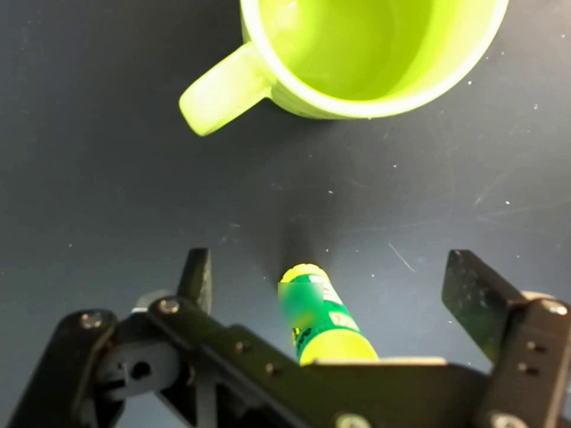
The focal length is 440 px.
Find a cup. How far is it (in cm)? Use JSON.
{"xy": [345, 58], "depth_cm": 23.6}
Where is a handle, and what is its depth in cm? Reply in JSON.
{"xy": [231, 88], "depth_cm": 16.4}
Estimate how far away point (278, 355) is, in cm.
8.9
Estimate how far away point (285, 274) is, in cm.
26.0
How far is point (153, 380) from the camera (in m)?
0.115
